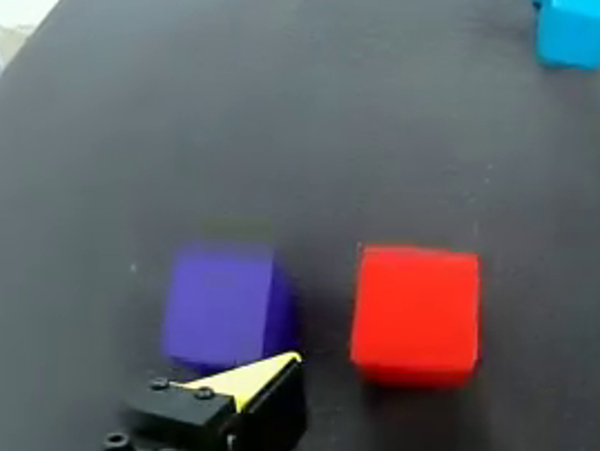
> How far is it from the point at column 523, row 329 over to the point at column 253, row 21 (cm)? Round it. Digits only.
19
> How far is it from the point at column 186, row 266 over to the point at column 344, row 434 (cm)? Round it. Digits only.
7
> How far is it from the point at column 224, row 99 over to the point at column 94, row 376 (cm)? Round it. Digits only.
12
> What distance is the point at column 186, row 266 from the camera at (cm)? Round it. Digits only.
13
